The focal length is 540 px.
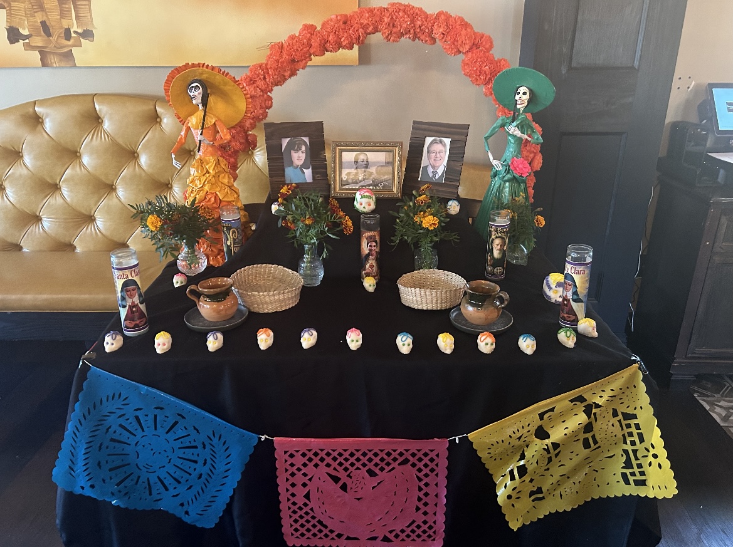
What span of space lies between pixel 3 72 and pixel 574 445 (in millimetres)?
2699

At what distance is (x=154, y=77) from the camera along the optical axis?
91.9 inches

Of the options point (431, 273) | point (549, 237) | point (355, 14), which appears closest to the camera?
point (431, 273)

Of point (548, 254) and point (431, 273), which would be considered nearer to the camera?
point (431, 273)

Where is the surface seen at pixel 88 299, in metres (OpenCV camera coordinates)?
(-1.02, 0.10, 1.95)

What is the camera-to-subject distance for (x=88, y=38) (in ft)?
7.43

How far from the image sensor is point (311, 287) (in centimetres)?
155

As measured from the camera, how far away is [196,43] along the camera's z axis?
7.38 feet

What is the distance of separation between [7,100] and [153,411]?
1.96 metres

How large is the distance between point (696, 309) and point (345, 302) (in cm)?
145

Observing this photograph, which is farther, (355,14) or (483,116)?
(483,116)

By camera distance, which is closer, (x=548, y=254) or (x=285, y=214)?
(x=285, y=214)

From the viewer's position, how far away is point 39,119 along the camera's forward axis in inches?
91.3

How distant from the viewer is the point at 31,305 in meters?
1.96

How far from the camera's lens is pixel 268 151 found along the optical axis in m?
1.86

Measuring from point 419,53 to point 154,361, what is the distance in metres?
1.70

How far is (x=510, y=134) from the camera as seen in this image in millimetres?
1751

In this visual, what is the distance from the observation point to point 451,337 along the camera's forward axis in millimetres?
1240

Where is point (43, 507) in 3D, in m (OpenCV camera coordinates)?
(-0.96, 0.69, 1.59)

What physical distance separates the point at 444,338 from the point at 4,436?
5.35 ft

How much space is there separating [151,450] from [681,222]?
2.07 meters

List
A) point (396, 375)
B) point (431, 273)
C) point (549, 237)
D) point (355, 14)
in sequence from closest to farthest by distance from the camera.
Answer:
point (396, 375) → point (431, 273) → point (355, 14) → point (549, 237)

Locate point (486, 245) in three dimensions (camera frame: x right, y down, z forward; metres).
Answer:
(0.38, -0.09, 1.72)
